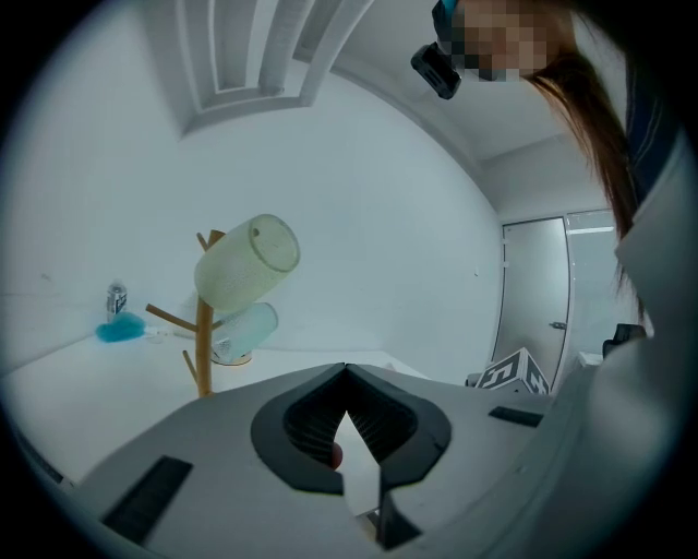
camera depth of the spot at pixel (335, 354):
70.1 centimeters
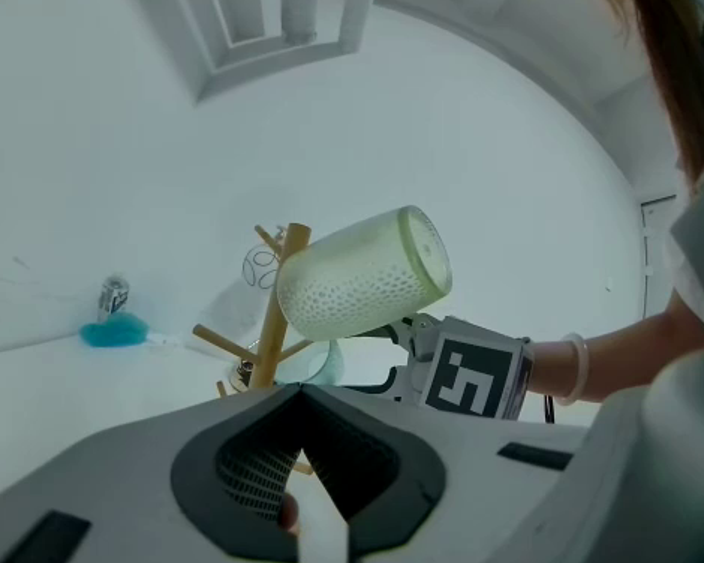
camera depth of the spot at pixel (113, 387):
25.6 centimeters
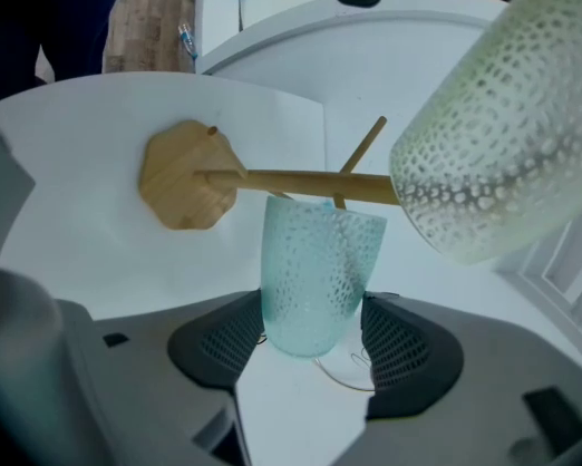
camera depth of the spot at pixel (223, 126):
23.7 centimeters
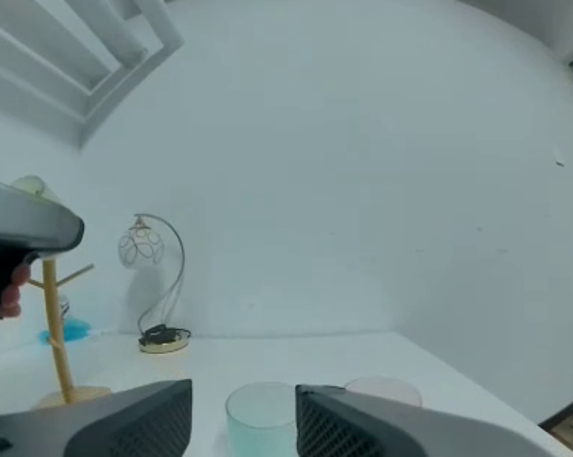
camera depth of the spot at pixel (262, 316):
63.5 centimeters
